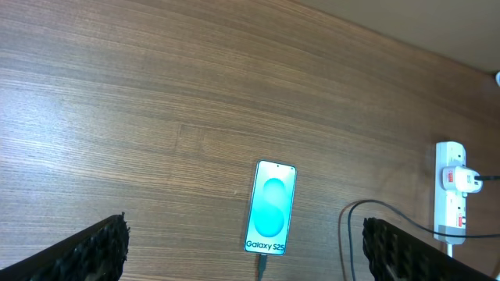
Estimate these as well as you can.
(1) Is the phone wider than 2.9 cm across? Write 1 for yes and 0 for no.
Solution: 1
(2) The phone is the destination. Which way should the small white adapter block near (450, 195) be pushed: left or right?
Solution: Left.
